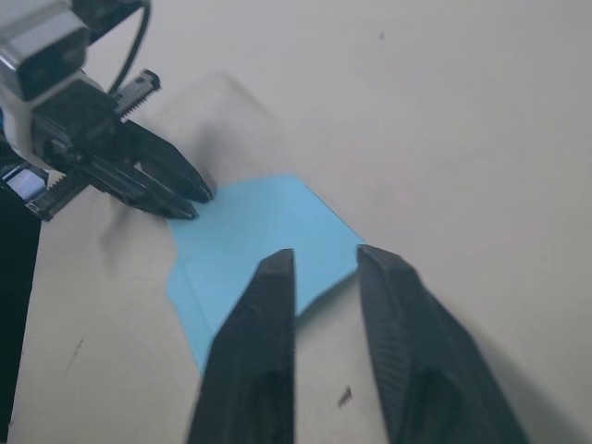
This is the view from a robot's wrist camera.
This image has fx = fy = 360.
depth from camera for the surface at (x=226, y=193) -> 21.7 cm
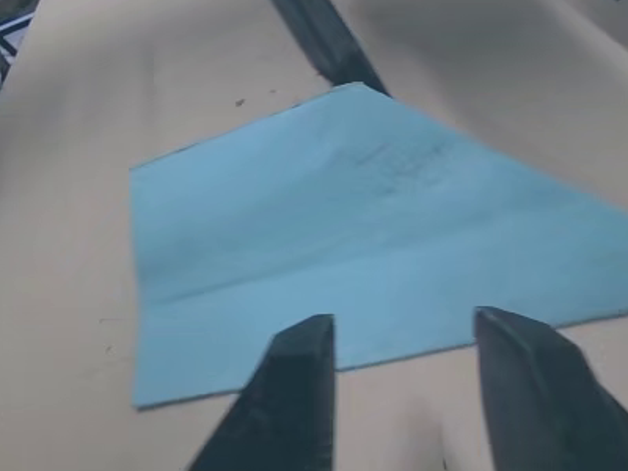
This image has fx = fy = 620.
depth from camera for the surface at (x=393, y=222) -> 16.9 cm
